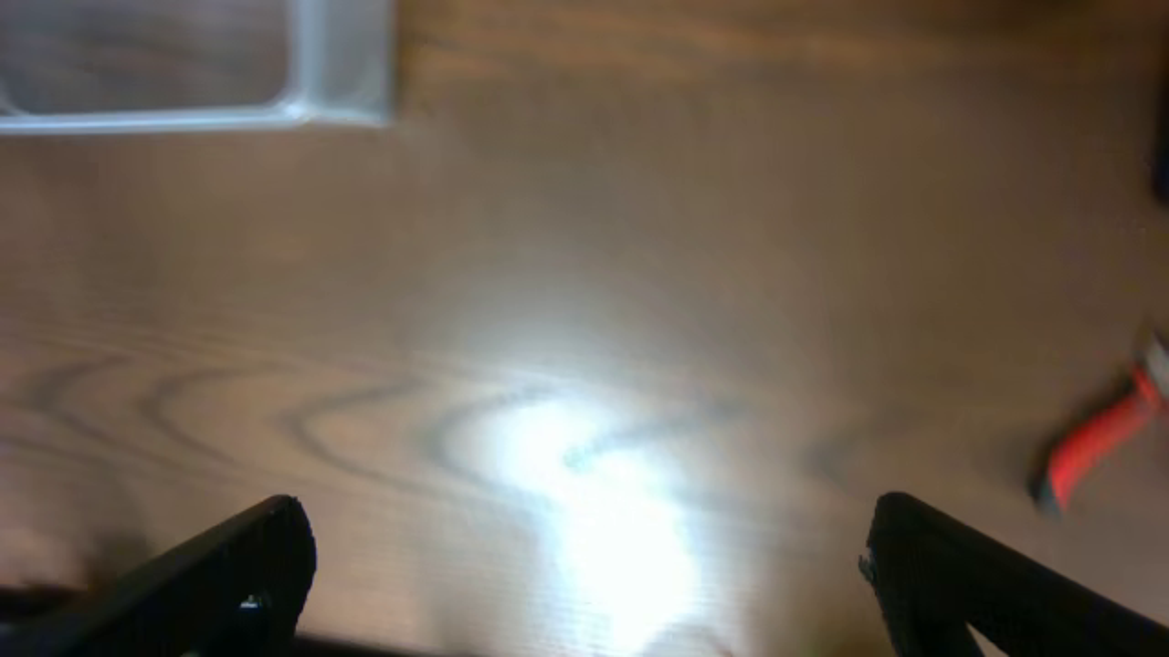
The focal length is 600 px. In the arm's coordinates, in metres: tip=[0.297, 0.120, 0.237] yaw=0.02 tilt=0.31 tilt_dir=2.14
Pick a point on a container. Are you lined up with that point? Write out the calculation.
Container: at (115, 64)
Going straight down, the gripper lands at: (654, 318)
Offset right in the image ≈ -0.335 m
Offset up in the image ≈ 0.151 m
Image right, in the arm's axes = (cos(yaw), sin(yaw)) = (cos(0.02), sin(0.02)) = (1.000, 0.020)
Image up, in the arm's axes = (-sin(yaw), cos(yaw)) = (-0.020, 1.000)
Move = offset right · image right + offset up · image up = -0.335 · (1.000, 0.020) + 0.151 · (-0.020, 1.000) = (-0.338, 0.144) m
Goal = tip + move = (0.297, 0.120) + (-0.338, 0.144) = (-0.041, 0.264) m
Length of the move = √((-0.338)² + 0.144²) = 0.367 m
Lined up (within 0.02 m)? 0.367 ≥ 0.02, so no
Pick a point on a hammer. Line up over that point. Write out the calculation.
Hammer: at (1118, 422)
Going straight down, the gripper lands at: (654, 318)
Offset right in the image ≈ 0.239 m
Offset up in the image ≈ -0.048 m
Image right, in the arm's axes = (cos(yaw), sin(yaw)) = (cos(0.02), sin(0.02)) = (1.000, 0.020)
Image up, in the arm's axes = (-sin(yaw), cos(yaw)) = (-0.020, 1.000)
Move = offset right · image right + offset up · image up = 0.239 · (1.000, 0.020) + (-0.048) · (-0.020, 1.000) = (0.240, -0.043) m
Goal = tip + move = (0.297, 0.120) + (0.240, -0.043) = (0.537, 0.077) m
Length of the move = √(0.240² + (-0.043)²) = 0.244 m
Lined up already (within 0.02 m)? 0.244 ≥ 0.02, so no
